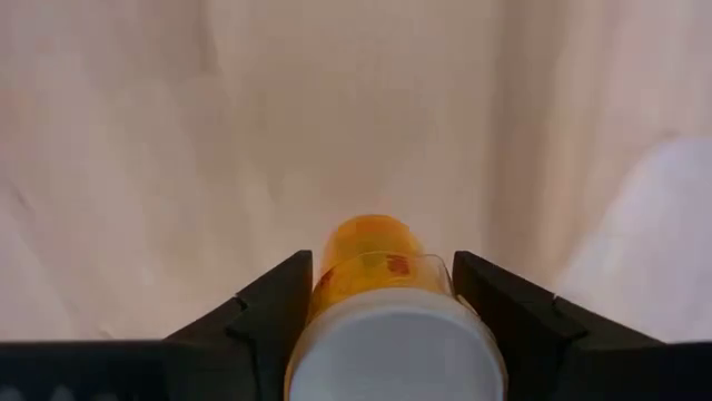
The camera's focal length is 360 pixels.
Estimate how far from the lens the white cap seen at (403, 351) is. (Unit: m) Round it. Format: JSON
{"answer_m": 0.07}
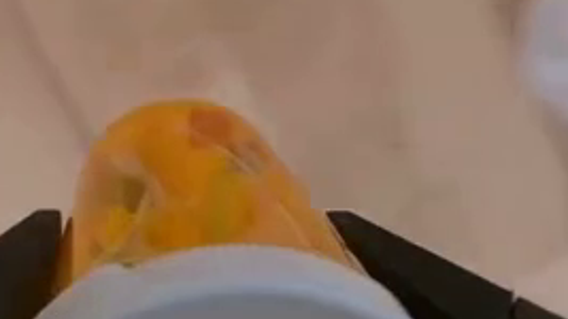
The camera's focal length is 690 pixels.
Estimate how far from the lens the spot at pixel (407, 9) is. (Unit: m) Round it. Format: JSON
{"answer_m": 0.21}
